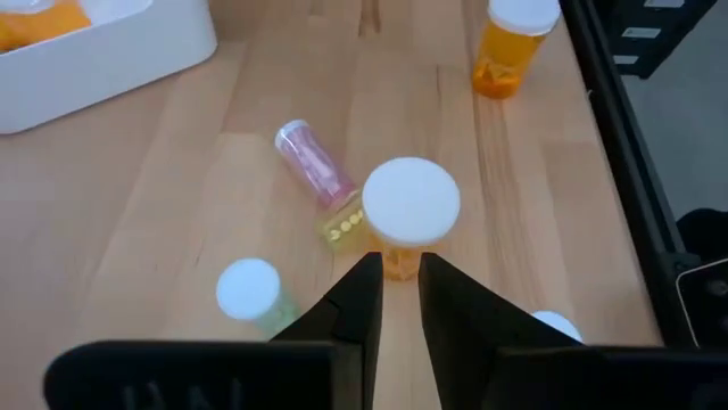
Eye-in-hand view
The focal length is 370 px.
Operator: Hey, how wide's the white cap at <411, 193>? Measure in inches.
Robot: 1.7 inches
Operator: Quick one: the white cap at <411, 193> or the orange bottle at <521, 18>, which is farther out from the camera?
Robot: the orange bottle
